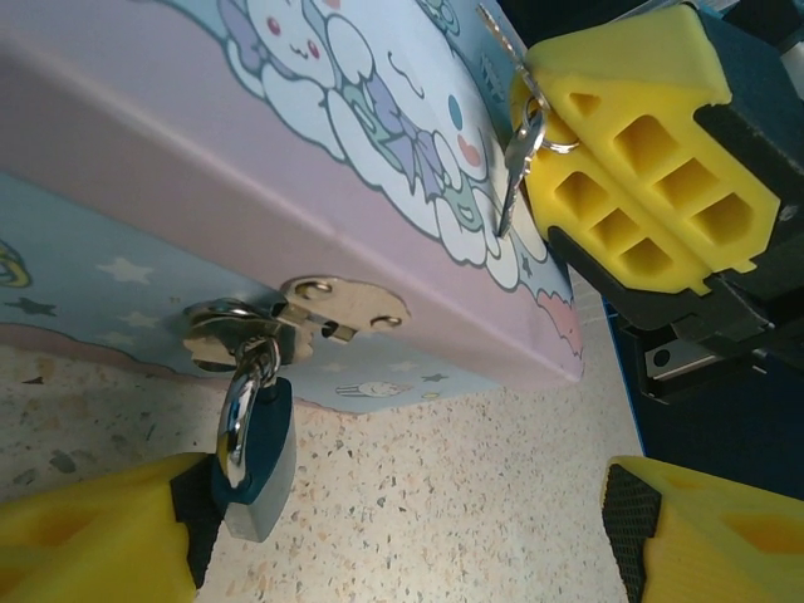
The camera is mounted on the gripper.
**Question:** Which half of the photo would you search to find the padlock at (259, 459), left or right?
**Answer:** left

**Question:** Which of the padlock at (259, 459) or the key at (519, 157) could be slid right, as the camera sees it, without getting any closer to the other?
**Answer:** the key

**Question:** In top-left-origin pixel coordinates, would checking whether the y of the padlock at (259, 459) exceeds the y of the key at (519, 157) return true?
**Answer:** yes

